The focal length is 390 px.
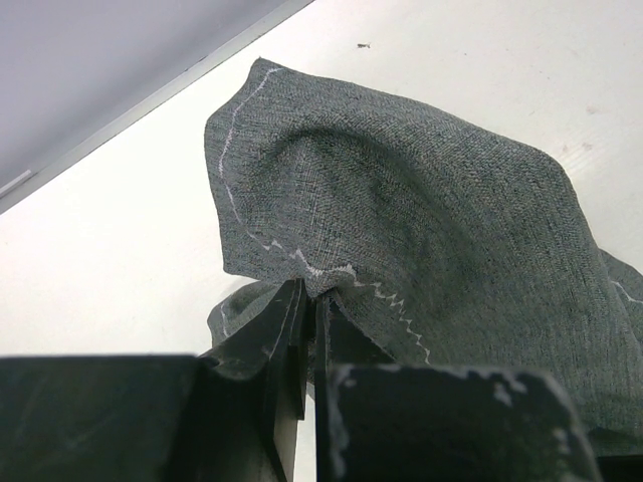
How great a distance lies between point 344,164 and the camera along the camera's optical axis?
12.9 centimetres

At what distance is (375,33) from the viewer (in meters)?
0.359

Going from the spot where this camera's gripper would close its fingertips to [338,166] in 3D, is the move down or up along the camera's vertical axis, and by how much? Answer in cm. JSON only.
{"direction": "up", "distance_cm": 4.3}

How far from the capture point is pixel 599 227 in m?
0.303

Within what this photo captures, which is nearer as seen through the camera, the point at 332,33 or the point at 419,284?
the point at 419,284

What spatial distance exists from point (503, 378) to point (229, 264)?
136mm

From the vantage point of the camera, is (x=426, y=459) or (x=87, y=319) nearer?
(x=426, y=459)

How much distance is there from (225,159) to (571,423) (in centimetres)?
12.5

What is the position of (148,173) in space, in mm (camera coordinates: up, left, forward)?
(74, 171, 375)

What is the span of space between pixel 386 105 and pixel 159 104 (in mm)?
335

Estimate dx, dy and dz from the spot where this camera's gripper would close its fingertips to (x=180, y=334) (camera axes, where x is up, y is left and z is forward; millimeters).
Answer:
(-61, 124, 197)

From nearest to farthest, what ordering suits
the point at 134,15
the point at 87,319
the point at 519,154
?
the point at 519,154, the point at 134,15, the point at 87,319

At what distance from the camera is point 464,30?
0.343 m

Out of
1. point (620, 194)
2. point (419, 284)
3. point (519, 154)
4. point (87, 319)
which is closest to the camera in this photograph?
point (519, 154)

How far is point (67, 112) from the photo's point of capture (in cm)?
37.7

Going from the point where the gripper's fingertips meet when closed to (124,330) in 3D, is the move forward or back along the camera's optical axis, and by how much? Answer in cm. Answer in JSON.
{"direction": "forward", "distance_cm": 20.5}

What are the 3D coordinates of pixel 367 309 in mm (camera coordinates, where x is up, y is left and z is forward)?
(-22, -16, 142)

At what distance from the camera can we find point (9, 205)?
40.2 cm

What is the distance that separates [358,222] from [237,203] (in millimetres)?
44

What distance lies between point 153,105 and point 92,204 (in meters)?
0.115

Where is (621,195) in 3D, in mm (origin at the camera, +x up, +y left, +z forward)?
(43, -236, 303)

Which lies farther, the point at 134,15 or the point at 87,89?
the point at 87,89

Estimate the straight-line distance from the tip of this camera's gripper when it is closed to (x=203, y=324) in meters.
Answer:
0.226

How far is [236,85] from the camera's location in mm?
376

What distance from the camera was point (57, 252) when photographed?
0.377m

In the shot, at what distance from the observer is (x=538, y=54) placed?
32.9 cm

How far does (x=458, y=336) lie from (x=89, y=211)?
1.201 feet
